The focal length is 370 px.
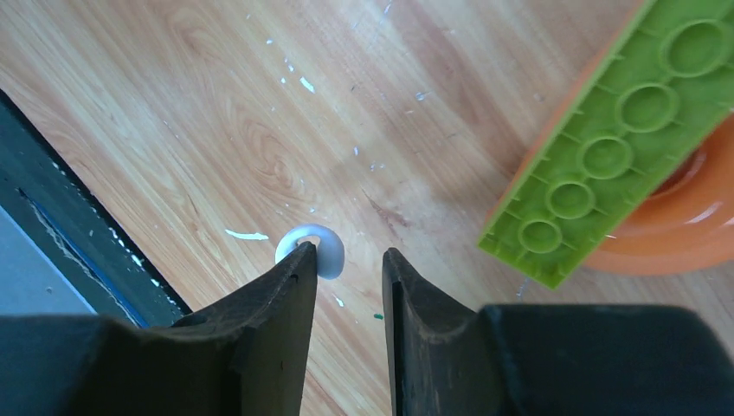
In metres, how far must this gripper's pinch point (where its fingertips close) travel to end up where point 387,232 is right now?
0.044

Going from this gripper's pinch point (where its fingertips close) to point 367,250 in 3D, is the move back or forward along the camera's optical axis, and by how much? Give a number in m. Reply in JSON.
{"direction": "forward", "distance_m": 0.050}

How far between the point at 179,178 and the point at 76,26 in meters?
0.105

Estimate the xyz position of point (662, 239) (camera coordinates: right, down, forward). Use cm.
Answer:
(10.1, 1.1, 12.4)

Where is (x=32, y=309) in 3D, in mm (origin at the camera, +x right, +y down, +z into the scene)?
(-393, 123, 436)

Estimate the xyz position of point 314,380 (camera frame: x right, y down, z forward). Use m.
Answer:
(-0.035, 0.127, 0.269)

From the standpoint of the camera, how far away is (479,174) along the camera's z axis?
0.518ft

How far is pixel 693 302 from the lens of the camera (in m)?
0.144

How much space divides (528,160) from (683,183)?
5.2 centimetres

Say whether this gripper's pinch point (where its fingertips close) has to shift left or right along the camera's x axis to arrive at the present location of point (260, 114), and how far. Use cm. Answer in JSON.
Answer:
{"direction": "left", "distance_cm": 4.7}

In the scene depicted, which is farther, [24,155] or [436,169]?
[24,155]

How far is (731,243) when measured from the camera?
0.388 feet

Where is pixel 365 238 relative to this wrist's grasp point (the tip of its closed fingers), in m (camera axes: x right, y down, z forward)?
(0.007, -0.001, 0.048)

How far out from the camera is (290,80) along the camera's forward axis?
0.176 m

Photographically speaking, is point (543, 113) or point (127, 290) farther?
point (127, 290)

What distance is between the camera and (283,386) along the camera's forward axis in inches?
3.50

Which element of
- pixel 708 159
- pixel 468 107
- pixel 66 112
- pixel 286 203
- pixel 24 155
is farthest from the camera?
pixel 24 155

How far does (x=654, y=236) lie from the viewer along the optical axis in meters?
0.124

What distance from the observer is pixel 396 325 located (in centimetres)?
8.8

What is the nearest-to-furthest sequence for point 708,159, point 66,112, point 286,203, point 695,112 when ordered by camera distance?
point 695,112 < point 708,159 < point 286,203 < point 66,112

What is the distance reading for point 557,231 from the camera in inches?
4.78

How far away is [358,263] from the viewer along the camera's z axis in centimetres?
20.6

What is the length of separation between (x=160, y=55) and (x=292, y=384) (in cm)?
18.9

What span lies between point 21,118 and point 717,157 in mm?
416

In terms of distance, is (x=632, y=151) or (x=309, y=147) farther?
(x=309, y=147)

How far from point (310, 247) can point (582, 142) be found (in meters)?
0.097

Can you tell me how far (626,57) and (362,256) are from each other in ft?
0.471
